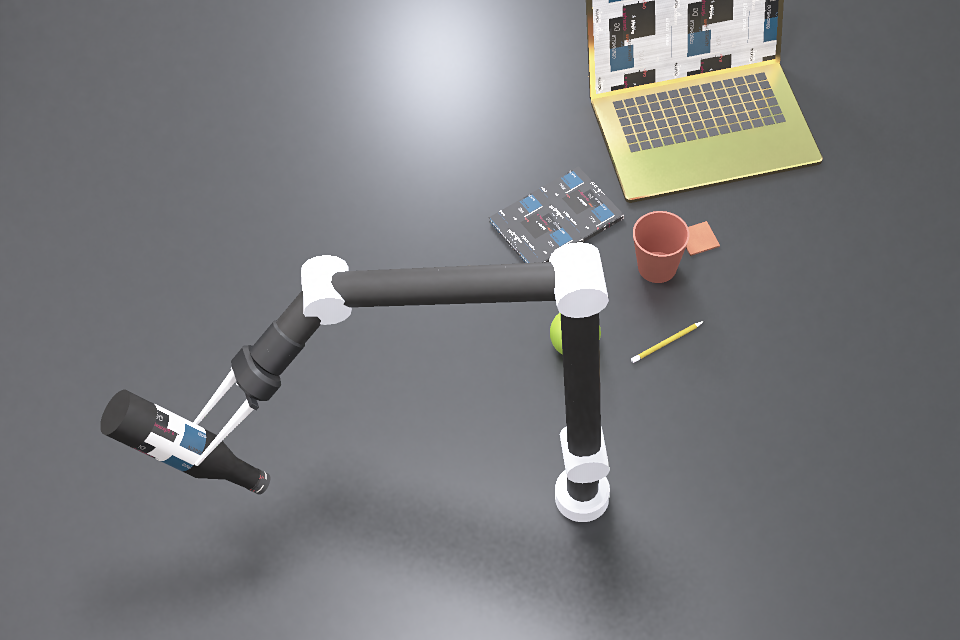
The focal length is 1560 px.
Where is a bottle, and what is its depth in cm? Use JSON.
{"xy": [175, 441], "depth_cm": 191.0}
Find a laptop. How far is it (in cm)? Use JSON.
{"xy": [693, 94], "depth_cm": 259.2}
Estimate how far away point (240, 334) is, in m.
2.37
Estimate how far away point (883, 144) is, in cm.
253.7
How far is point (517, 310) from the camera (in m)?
2.38
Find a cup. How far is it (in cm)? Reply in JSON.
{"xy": [659, 245], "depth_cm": 241.7}
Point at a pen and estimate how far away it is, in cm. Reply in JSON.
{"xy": [665, 342], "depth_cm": 233.2}
